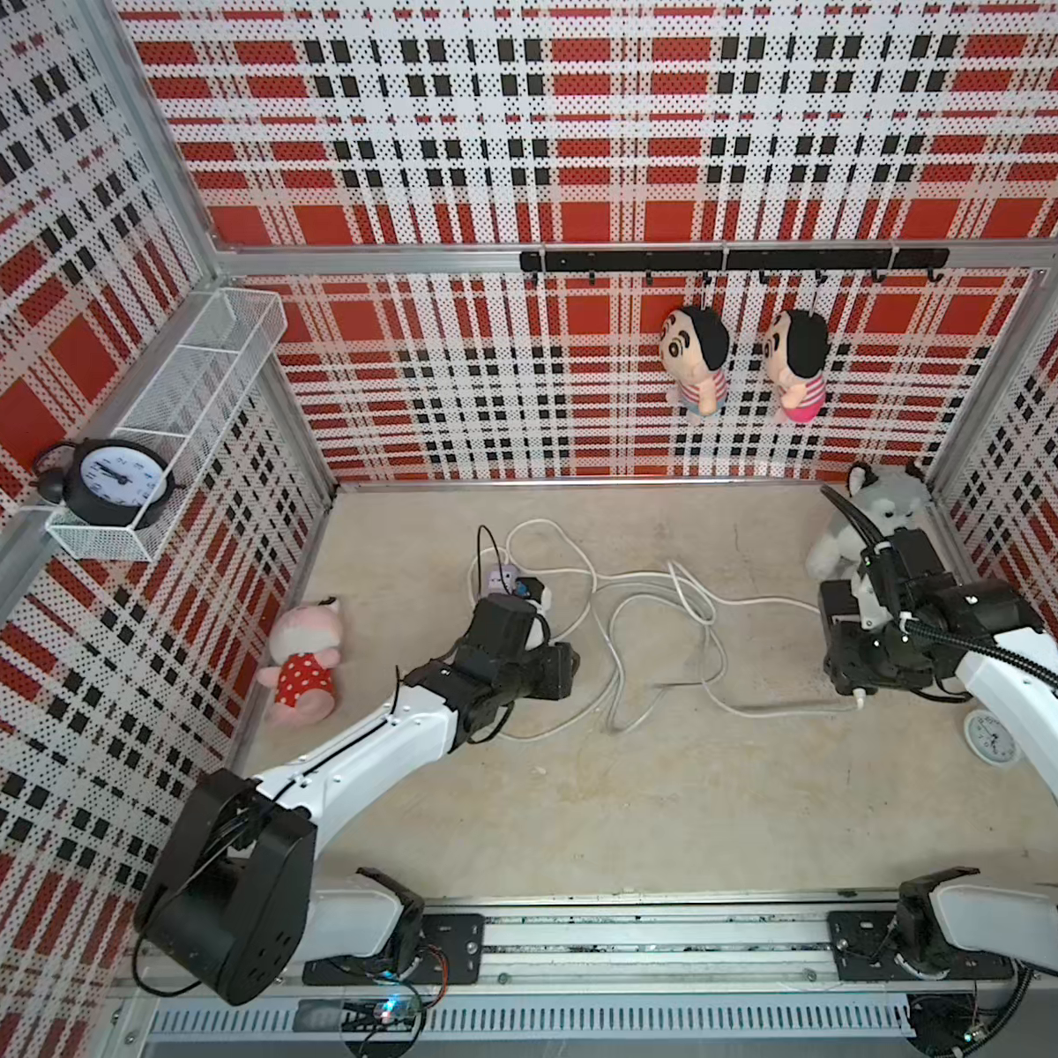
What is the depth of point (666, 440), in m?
1.235
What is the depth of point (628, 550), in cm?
113.6
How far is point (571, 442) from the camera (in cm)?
123.4
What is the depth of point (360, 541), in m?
1.199
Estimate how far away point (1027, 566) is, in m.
1.024
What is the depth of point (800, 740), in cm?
90.9
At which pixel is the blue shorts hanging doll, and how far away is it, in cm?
(694, 344), 92.6 cm
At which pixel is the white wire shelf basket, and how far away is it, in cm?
(227, 351), 80.4 cm
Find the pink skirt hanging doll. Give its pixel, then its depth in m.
(796, 350), 0.942 m
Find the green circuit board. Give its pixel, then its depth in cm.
(406, 1011), 69.7 cm
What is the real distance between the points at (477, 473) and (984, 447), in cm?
93.6
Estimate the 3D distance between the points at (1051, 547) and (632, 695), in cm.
66.7
